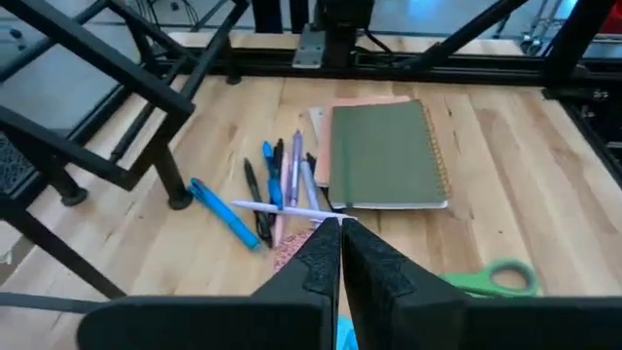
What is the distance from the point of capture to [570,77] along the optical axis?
54.4 cm

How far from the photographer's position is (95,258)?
0.338 meters

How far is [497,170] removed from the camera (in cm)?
40.8

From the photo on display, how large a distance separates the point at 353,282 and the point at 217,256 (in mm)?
280

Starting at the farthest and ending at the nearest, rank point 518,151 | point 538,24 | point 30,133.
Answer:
point 538,24 > point 518,151 > point 30,133

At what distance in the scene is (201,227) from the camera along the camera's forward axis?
361 millimetres

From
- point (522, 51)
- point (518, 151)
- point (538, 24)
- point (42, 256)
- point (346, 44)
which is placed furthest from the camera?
point (538, 24)

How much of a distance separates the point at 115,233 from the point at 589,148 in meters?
0.623

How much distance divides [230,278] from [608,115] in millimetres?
728

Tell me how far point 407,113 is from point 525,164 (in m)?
0.168

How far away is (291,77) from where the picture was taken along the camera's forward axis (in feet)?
1.909

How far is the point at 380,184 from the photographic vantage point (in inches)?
14.22

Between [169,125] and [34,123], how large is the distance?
152 millimetres

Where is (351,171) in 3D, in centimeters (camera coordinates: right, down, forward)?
(4.5, -0.8, 37.8)

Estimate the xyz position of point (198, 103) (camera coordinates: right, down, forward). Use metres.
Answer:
(-0.196, -0.127, 0.536)

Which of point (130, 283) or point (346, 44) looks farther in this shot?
point (346, 44)

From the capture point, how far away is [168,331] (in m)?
0.035

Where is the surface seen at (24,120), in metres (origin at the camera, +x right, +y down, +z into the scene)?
(-0.293, -0.059, 0.316)

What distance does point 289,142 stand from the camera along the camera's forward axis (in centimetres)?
45.9

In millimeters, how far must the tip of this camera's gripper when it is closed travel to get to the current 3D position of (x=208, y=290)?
249

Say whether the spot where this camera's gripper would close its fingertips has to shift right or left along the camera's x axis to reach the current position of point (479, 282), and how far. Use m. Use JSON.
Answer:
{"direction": "right", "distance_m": 0.152}

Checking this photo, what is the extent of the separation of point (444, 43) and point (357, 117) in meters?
0.225

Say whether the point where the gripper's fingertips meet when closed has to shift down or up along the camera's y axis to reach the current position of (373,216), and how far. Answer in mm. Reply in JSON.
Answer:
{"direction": "down", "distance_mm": 25}

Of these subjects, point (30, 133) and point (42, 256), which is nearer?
point (30, 133)

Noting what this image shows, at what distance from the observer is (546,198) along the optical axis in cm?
37.4

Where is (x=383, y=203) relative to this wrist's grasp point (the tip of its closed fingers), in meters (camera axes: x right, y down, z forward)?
(0.066, 0.009, 0.233)

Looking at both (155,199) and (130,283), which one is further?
(155,199)
